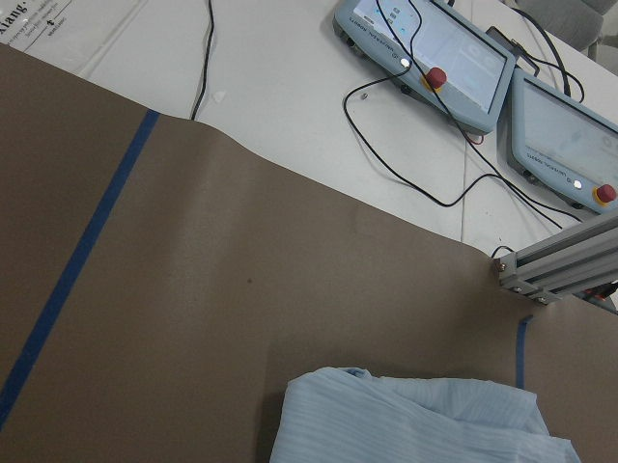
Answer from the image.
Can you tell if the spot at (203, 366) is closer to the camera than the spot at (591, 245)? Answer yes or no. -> yes
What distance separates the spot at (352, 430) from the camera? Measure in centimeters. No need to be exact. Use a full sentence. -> The depth of the spot at (352, 430) is 32 cm.
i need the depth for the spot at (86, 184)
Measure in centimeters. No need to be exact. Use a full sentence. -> The spot at (86, 184) sits 33 cm from the camera.
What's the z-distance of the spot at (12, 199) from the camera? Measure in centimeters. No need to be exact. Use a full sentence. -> The camera sees the spot at (12, 199) at a depth of 31 cm.
